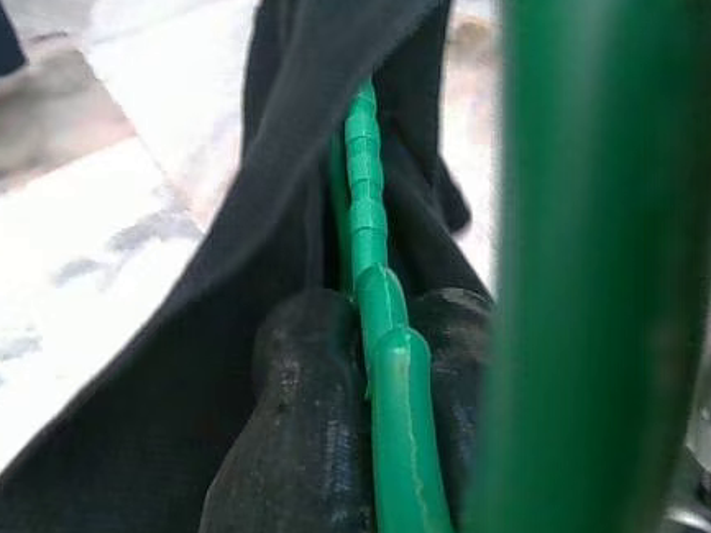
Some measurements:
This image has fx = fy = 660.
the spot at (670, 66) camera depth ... 0.062 meters
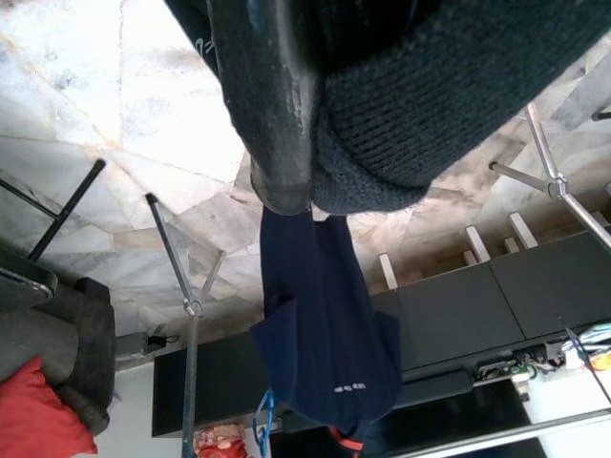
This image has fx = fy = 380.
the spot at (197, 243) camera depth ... 1.380 meters
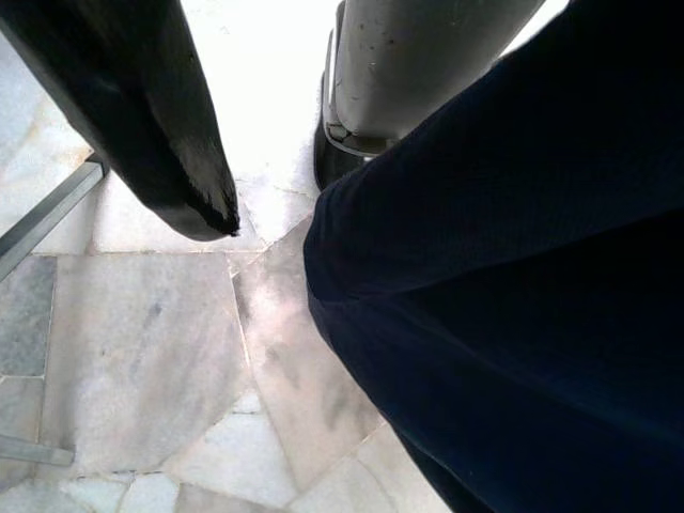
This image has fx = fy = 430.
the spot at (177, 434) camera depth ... 0.593 meters
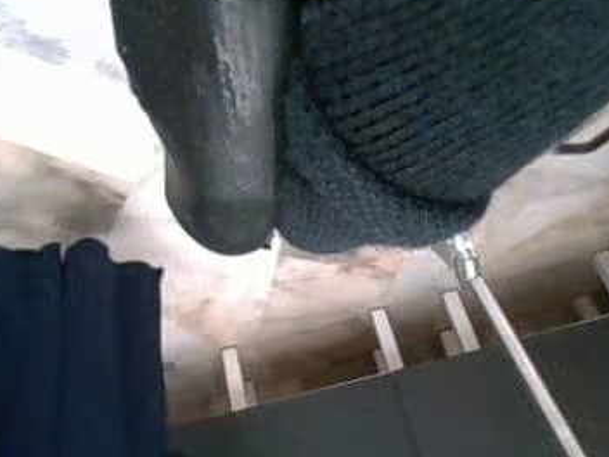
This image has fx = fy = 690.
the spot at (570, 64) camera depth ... 0.074 meters
